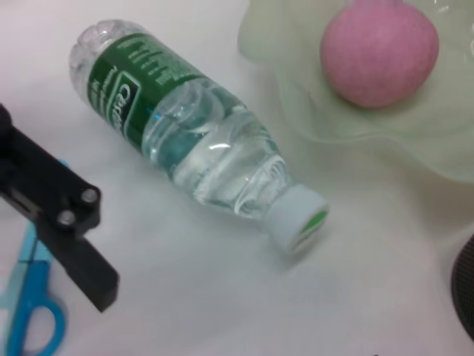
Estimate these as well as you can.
The scene depth at the bottle is twenty-three centimetres.
The estimated width of the bottle is six centimetres.
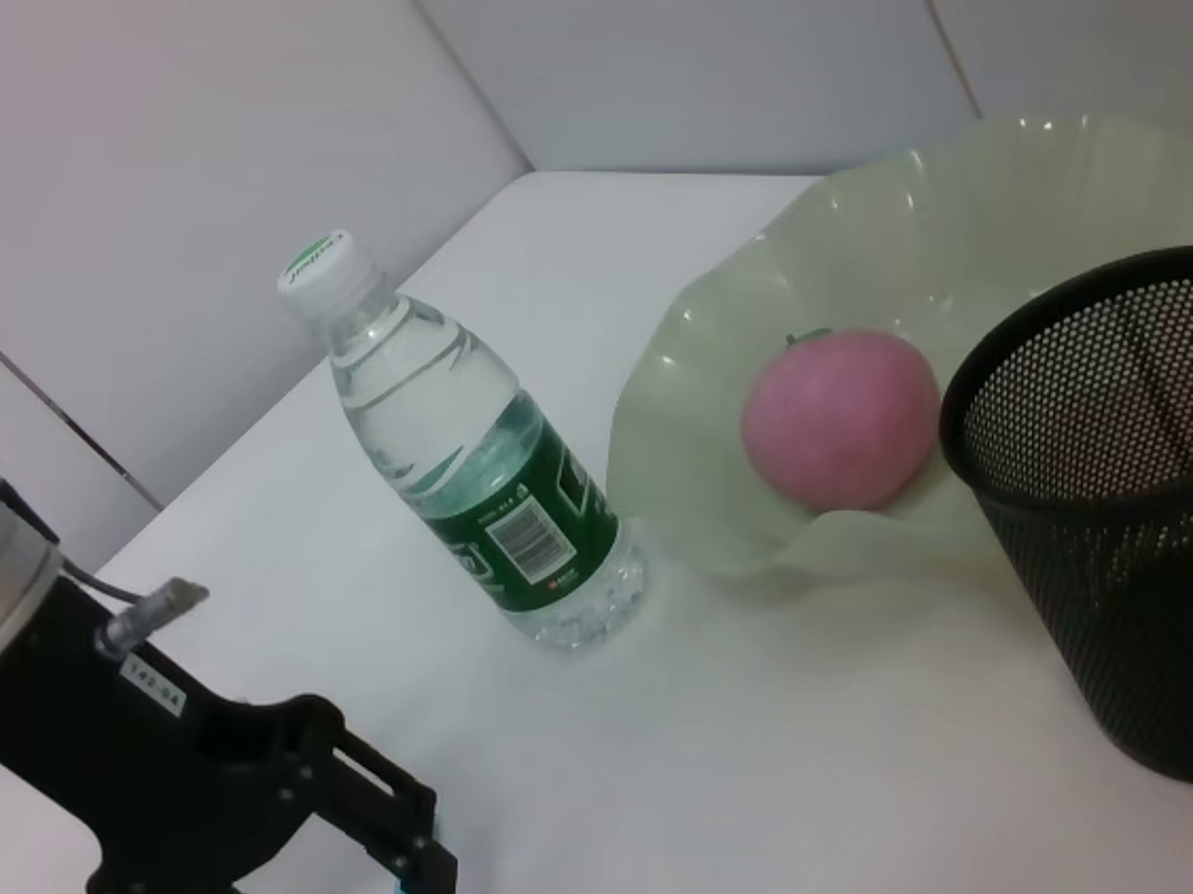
The scene depth at the bottle is forty-four centimetres.
